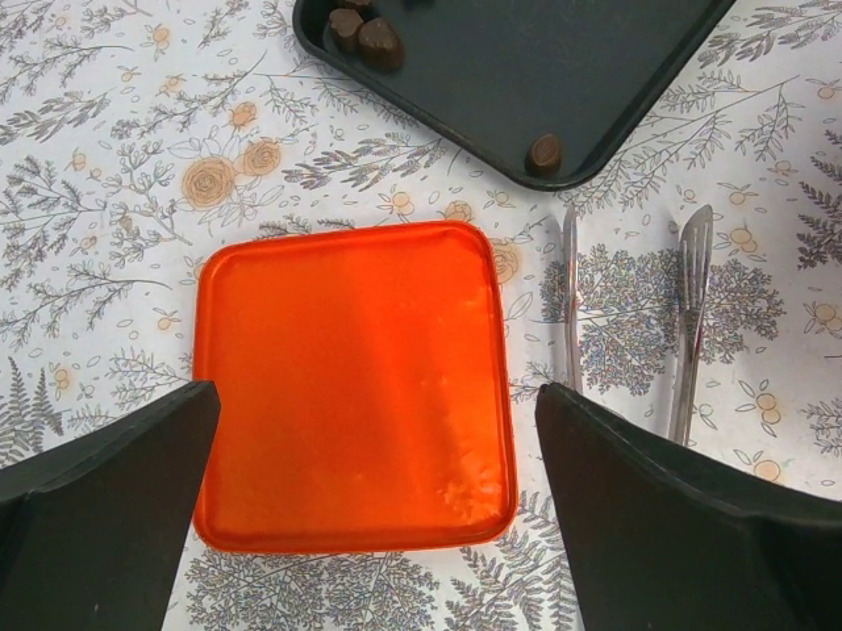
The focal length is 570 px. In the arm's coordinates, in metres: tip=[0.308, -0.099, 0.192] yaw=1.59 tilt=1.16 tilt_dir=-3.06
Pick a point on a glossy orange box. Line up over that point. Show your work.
Glossy orange box: at (349, 354)
Where the gripper would land: (431, 443)
Offset right in the picture ≈ -0.048 m
Offset up in the picture ≈ 0.053 m
Picture right, in the arm's axes = (cos(yaw), sin(yaw)) = (cos(1.59), sin(1.59)) = (-0.019, 1.000)
Picture up, in the arm's axes = (-sin(yaw), cos(yaw)) = (-1.000, -0.019)
Move = offset right * picture right + offset up * picture up = -0.048 * (-0.019, 1.000) + 0.053 * (-1.000, -0.019) = (-0.052, -0.049) m
Target = tip + move = (0.308, -0.099) + (-0.052, -0.049) = (0.256, -0.148) m
Distance to move = sqrt((-0.052)^2 + (-0.049)^2) = 0.071 m
Lined up already (within 0.02 m)? 0.071 >= 0.02, so no
